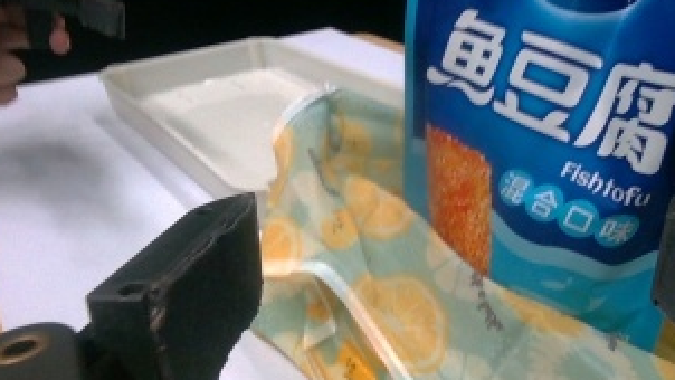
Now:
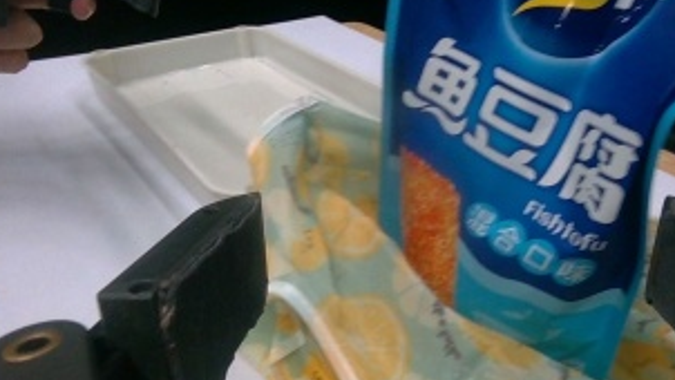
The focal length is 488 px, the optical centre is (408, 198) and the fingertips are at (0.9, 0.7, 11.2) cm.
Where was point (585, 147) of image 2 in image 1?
[621, 100]
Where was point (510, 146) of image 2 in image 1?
[542, 108]
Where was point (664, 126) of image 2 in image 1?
out of view
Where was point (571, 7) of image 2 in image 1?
out of view
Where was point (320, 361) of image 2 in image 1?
[354, 346]
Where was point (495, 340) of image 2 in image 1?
[537, 310]
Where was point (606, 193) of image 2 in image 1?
[649, 142]
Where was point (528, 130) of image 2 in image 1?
[560, 91]
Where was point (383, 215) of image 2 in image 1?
[410, 198]
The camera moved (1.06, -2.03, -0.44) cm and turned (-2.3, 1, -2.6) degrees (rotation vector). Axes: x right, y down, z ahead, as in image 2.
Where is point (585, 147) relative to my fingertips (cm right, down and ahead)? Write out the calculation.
In image 1: (621, 100)
Lens distortion: small
Without the rotation = (621, 100) rotated by (2.3, -1, 2.6) degrees = (617, 90)
Disparity in y = 90 − 147 = -57 px
Pixels from centre = 90 − 198 = -108 px
Depth = (focal length × move down − pixels from centre × move ahead) ÷ disparity = (488 × (-2.03) − (-108) × (-0.44)) ÷ (-57) = (-990.64 − 47.52) ÷ (-57) = -1038.16 ÷ (-57) = 18.2 cm
Right of the camera = (x − centre x) × depth ÷ focal length = (585 − 408) × 18.2 ÷ 488 = 6.6 cm
Down from the camera = (y − centre y) × depth ÷ focal length = (147 − 198) × 18.2 ÷ 488 = -1.9 cm
Offset = (right, down, depth) − fingertips = (6.6, -1.9, 18.2) − (0.9, 0.7, 11.2) = (5.7, -2.6, 7.0) cm
Between the fingers? no
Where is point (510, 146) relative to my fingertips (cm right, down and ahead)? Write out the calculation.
In image 1: (542, 108)
Lens distortion: small
Without the rotation = (542, 108) rotated by (2.3, -1, 2.6) degrees = (538, 94)
Disparity in y = 94 − 146 = -52 px
Pixels from centre = 94 − 198 = -104 px
Depth = (focal length × move down − pixels from centre × move ahead) ÷ disparity = (488 × (-2.03) − (-104) × (-0.44)) ÷ (-52) = (-990.64 − 45.76) ÷ (-52) = -1036.4 ÷ (-52) = 19.9 cm
Right of the camera = (x − centre x) × depth ÷ focal length = (510 − 408) × 19.9 ÷ 488 = 4.2 cm
Down from the camera = (y − centre y) × depth ÷ focal length = (146 − 198) × 19.9 ÷ 488 = -2.1 cm
Offset = (right, down, depth) − fingertips = (4.2, -2.1, 19.9) − (0.9, 0.7, 11.2) = (3.3, -2.8, 8.7) cm
Between the fingers? no
